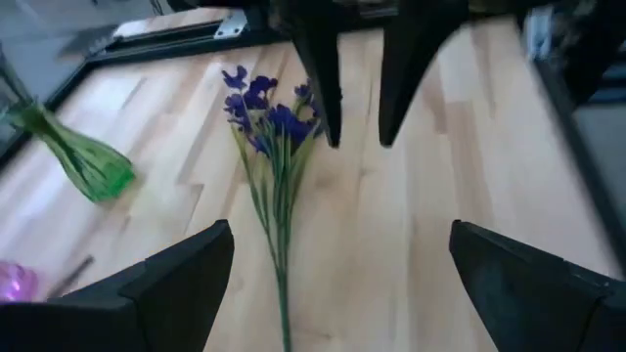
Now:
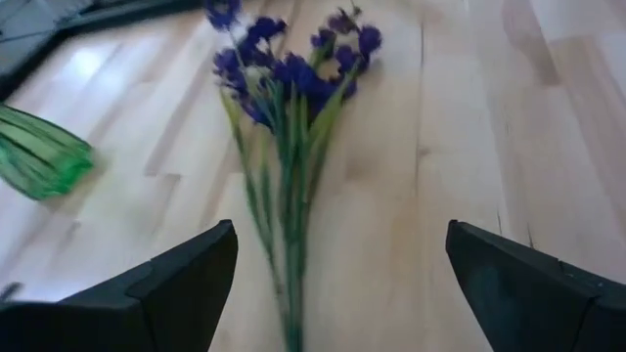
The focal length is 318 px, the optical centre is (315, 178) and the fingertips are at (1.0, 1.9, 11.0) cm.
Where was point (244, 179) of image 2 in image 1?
[249, 188]
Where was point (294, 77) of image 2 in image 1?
[283, 120]
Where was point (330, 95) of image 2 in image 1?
[306, 133]
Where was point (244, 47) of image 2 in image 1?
[247, 96]
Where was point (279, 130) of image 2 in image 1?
[273, 156]
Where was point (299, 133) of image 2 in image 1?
[286, 159]
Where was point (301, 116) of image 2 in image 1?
[287, 148]
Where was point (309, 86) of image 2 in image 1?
[293, 128]
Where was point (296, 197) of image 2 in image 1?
[284, 201]
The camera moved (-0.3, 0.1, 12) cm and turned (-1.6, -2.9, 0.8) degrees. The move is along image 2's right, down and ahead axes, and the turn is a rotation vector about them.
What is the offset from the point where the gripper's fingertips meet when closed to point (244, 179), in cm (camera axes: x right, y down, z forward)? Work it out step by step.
Match in image 1: (249, 188)
Lens distortion: small
Without the rotation = (249, 188) rotated by (1.6, 2.9, -0.8) degrees = (266, 180)
Shift in x = 266 - 244 = 22 px
Pixels from centre = 266 - 315 = -49 px
Depth = (focal length * move right - pixels from centre * move ahead) / shift = (318 * (-0.3) - (-49) * 12) / 22 = (-95.4 - (-588)) / 22 = 492.6 / 22 = 22.4 cm
Right of the camera = (x - centre x) * depth / focal length = (244 - 315) * 22.4 / 318 = -5.0 cm
Down from the camera = (y - centre y) * depth / focal length = (179 - 178) * 22.4 / 318 = 0.1 cm
Offset = (right, down, depth) - fingertips = (-5.0, 0.1, 22.4) - (1.0, 1.9, 11.0) = (-6.0, -1.8, 11.4) cm
Would the fingertips close on that exact spot? no
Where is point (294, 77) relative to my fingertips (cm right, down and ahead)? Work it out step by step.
Match in image 1: (283, 120)
Lens distortion: small
Without the rotation = (283, 120) rotated by (1.6, 2.9, -0.8) degrees = (298, 111)
Shift in y = 111 - 77 = 34 px
Pixels from centre = 111 - 178 = -67 px
Depth = (focal length * move down - pixels from centre * move ahead) / shift = (318 * 0.1 - (-67) * 12) / 34 = (31.8 - (-804)) / 34 = 835.8 / 34 = 24.6 cm
Right of the camera = (x - centre x) * depth / focal length = (294 - 315) * 24.6 / 318 = -1.6 cm
Down from the camera = (y - centre y) * depth / focal length = (77 - 178) * 24.6 / 318 = -7.8 cm
Offset = (right, down, depth) - fingertips = (-1.6, -7.8, 24.6) - (1.0, 1.9, 11.0) = (-2.6, -9.7, 13.6) cm
Would the fingertips close on that exact spot? no
